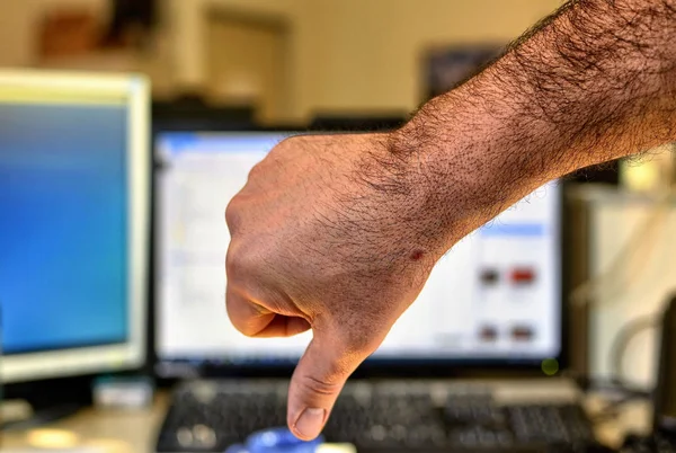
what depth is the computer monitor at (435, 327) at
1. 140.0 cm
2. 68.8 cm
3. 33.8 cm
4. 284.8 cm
1

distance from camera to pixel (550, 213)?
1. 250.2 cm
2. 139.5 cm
2

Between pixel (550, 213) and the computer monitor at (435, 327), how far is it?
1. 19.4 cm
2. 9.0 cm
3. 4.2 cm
1

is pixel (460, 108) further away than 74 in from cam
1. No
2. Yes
1

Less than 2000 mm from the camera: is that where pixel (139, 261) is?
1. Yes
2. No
1

